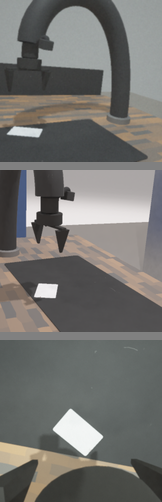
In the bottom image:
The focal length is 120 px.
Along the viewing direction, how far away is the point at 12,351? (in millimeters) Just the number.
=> 209
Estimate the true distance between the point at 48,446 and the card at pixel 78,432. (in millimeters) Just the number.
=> 65
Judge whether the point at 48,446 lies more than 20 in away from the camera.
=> No.
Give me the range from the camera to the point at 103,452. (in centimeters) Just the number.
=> 24.8
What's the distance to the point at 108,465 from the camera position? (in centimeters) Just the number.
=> 25.6
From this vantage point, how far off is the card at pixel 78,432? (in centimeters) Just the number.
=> 23.8
